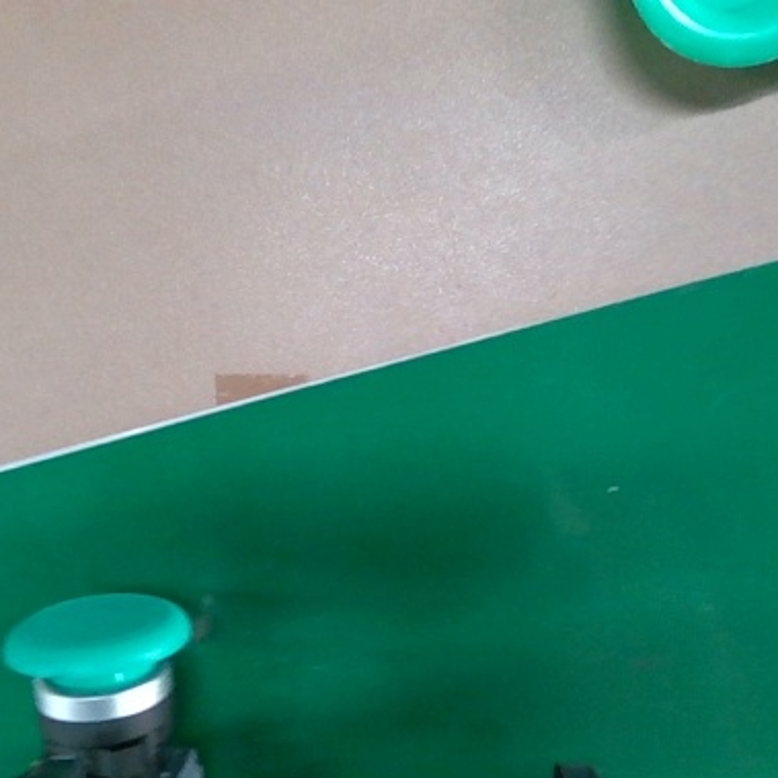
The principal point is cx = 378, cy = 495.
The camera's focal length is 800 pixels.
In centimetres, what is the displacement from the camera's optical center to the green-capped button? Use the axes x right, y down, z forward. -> (-6.1, 3.2, 16.8)
